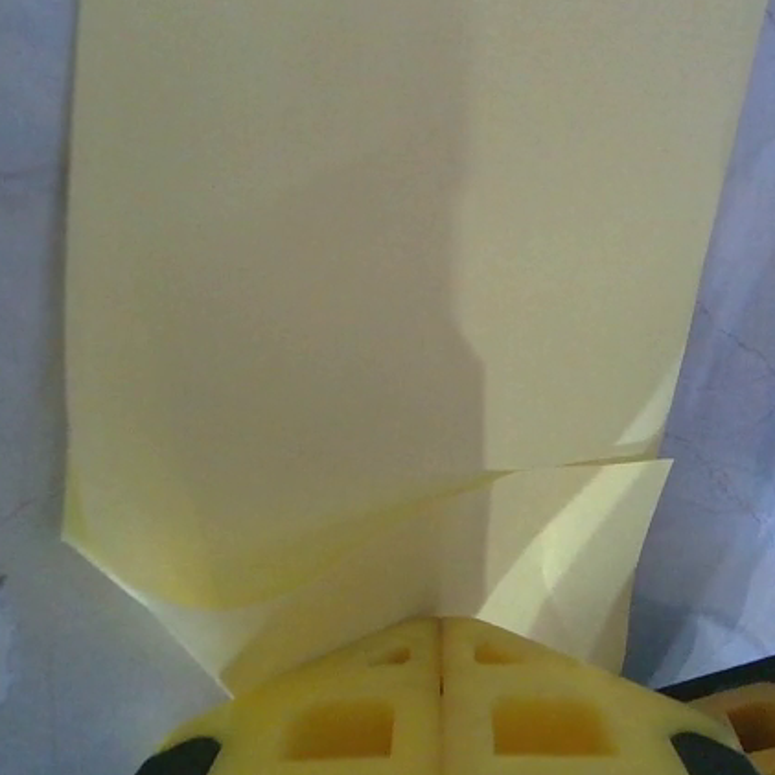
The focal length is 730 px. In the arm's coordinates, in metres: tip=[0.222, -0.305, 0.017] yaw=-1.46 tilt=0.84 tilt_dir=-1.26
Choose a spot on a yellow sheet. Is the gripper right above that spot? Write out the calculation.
Yellow sheet: at (396, 185)
Where the gripper would land: (423, 649)
Error right in the image ~ -0.006 m
Error up in the image ~ 0.059 m
Image right, in the arm's axes = (cos(yaw), sin(yaw)) = (cos(-1.46), sin(-1.46)) = (0.111, -0.994)
Image up, in the arm's axes = (-sin(yaw), cos(yaw)) = (0.994, 0.111)
Move = error right * image right + error up * image up = -0.006 * (0.111, -0.994) + 0.059 * (0.994, 0.111) = (0.058, 0.013) m
New position = tip + move = (0.222, -0.305) + (0.058, 0.013) = (0.280, -0.292) m
Distance to move = sqrt(0.058**2 + 0.013**2) = 0.059 m
Lined up (within 0.02 m)? 0.059 >= 0.02, so no
